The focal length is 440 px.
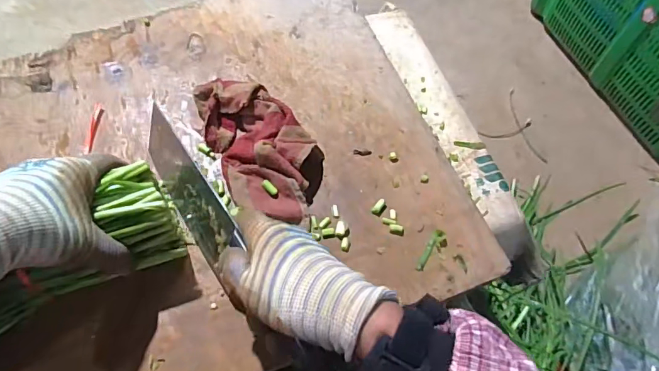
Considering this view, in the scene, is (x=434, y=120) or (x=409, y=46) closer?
(x=434, y=120)

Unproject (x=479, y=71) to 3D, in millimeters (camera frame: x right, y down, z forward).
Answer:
(368, -279, 1077)

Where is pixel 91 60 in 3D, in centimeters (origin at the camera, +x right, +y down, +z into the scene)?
(-28.2, -14.8, 52.0)

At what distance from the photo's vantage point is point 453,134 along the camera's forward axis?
0.53 meters

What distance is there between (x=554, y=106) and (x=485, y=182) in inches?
27.22

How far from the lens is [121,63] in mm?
521

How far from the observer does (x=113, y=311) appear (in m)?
0.39

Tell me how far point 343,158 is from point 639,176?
2.760ft

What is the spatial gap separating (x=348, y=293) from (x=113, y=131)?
1.117 ft

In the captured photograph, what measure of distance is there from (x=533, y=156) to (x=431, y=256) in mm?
669

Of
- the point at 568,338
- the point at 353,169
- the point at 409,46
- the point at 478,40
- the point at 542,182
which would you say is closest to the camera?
the point at 353,169

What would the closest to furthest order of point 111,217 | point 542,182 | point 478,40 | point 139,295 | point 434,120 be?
point 111,217 < point 139,295 < point 434,120 < point 542,182 < point 478,40

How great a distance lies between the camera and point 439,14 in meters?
1.15

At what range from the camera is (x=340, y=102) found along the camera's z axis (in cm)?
52.1

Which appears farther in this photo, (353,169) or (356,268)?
(353,169)

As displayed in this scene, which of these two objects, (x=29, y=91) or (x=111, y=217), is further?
(x=29, y=91)

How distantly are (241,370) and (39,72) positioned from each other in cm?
41.3

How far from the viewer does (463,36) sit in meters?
1.12

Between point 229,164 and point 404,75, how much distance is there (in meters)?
0.26

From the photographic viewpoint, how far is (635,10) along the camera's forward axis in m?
0.93

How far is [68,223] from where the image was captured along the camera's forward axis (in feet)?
1.00

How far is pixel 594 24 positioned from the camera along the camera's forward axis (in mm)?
1038

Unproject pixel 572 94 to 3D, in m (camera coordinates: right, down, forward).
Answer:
(0.603, -0.227, 1.088)
